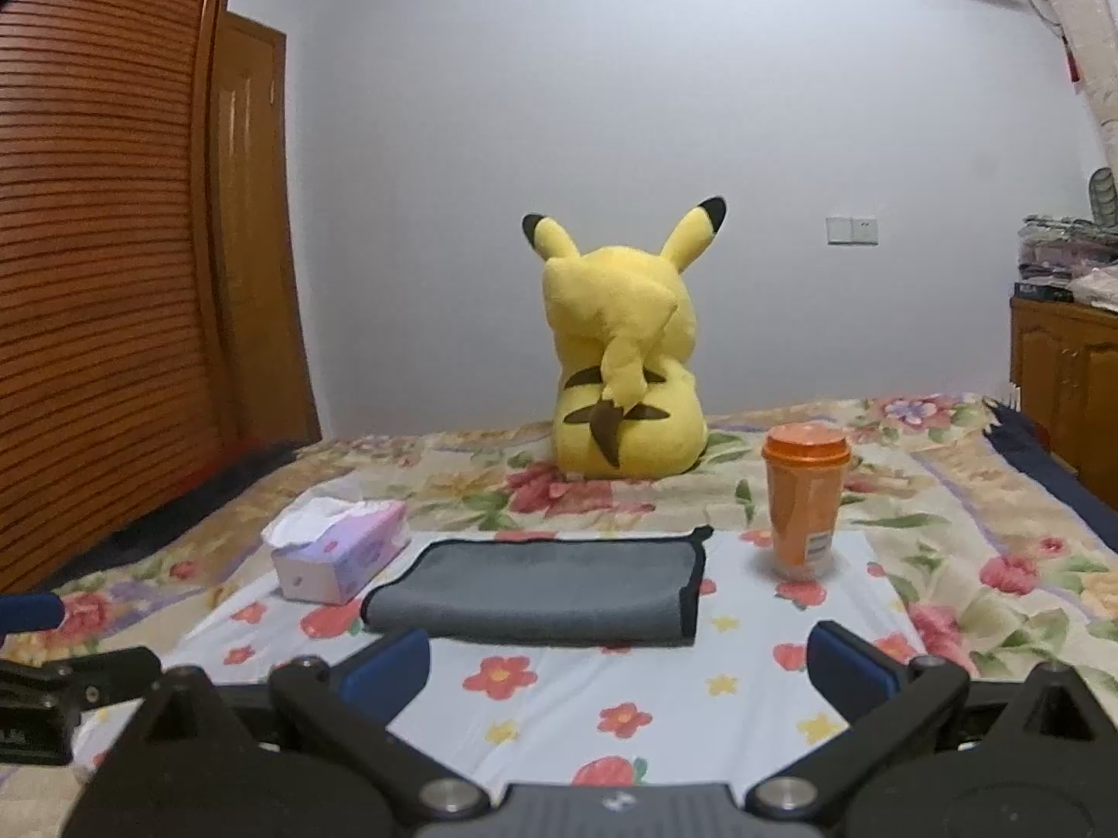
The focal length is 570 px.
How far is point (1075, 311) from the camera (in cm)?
117.9
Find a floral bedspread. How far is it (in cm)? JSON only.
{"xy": [1003, 580], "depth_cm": 49.3}
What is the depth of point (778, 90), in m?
1.44
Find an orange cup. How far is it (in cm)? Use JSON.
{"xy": [805, 454], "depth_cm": 47.4}
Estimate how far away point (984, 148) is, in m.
1.37
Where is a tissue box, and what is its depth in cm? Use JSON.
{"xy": [328, 570], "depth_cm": 51.0}
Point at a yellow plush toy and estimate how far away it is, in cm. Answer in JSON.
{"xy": [620, 315], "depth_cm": 76.2}
